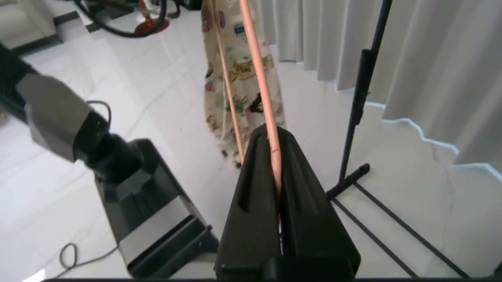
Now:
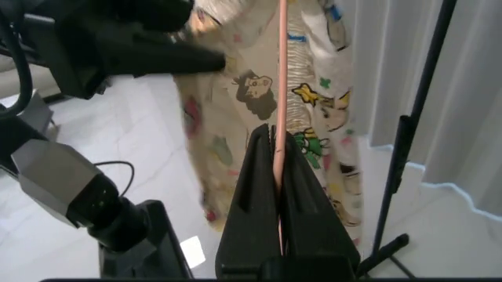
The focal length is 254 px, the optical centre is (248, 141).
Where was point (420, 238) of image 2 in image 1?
[379, 166]
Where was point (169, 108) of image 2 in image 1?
[134, 64]
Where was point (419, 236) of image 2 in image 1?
[378, 165]
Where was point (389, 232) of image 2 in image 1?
[353, 163]
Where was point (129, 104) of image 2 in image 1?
[89, 63]
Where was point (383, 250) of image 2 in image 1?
[348, 178]
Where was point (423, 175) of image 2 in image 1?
[384, 112]
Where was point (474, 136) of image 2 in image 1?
[426, 73]
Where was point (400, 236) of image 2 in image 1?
[362, 165]
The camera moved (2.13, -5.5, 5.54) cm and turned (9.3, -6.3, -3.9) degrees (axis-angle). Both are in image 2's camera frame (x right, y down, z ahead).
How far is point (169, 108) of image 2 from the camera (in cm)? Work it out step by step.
Same point in image 1: (134, 64)
Lens distortion: small
With the camera's turn undone = (134, 64) rotated by (-9.3, 6.3, 3.9) degrees = (173, 103)
Disparity in y = 103 − 108 = -5 px, too small to triangulate
Depth ≈ 244.5 cm
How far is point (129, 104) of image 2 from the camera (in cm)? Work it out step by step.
Same point in image 1: (89, 63)
Lens distortion: small
With the camera's turn undone = (89, 63) rotated by (-9.3, 6.3, 3.9) degrees = (134, 101)
Disparity in x = 134 − 129 = 5 px, too small to triangulate
Depth ≈ 266.7 cm
